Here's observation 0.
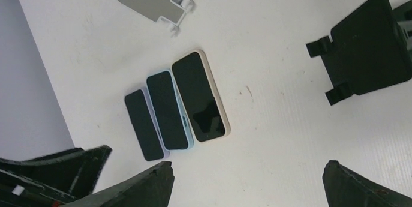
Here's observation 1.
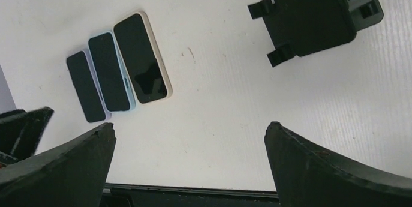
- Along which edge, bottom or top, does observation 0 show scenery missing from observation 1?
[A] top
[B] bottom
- A
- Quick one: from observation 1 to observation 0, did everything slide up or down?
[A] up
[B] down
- B
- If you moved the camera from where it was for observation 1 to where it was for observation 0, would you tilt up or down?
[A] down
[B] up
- B
